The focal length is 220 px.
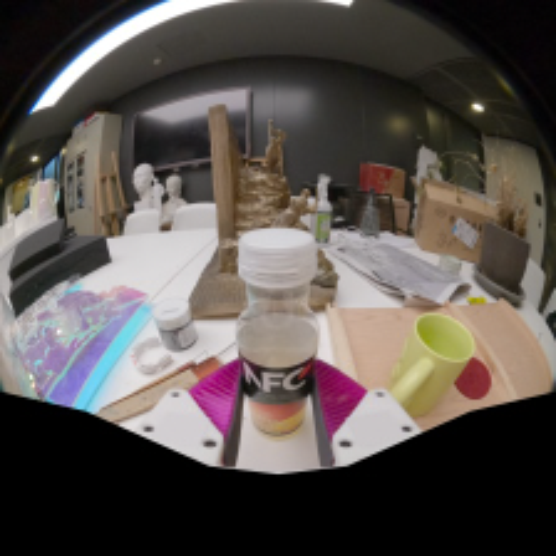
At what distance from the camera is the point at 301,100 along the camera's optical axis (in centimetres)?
176.0

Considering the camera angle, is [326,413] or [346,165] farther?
[346,165]

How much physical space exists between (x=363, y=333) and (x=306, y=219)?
138.5cm

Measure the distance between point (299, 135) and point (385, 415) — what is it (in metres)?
2.448

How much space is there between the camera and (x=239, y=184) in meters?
0.474

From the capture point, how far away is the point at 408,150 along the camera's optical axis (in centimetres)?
194.9

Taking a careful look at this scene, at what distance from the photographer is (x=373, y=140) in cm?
193.4

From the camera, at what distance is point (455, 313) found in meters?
0.321

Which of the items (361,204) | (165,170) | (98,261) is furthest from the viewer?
(165,170)

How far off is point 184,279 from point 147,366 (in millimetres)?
295

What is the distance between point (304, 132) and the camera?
1933 millimetres

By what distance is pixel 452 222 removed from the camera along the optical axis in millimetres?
623

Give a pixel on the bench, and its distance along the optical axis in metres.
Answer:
(373,336), 0.307 metres

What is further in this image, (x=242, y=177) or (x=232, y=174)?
(x=242, y=177)

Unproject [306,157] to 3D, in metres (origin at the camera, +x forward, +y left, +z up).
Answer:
(2.051, -0.289, 1.268)

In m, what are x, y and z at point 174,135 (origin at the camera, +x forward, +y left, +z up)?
(1.789, 1.149, 1.557)

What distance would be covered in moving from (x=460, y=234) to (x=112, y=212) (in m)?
3.083

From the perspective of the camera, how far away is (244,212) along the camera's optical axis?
0.452 m

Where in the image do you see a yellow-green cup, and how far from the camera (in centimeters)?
[443,363], 13.1 centimeters
